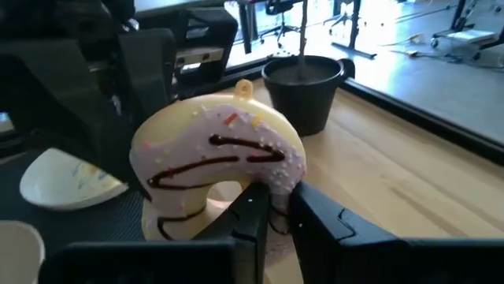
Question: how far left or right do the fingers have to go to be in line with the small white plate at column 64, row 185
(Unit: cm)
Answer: left by 29.1

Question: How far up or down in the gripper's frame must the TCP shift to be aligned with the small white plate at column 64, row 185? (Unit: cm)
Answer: down by 13.2

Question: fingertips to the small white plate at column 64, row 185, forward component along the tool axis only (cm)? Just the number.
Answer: 22.8

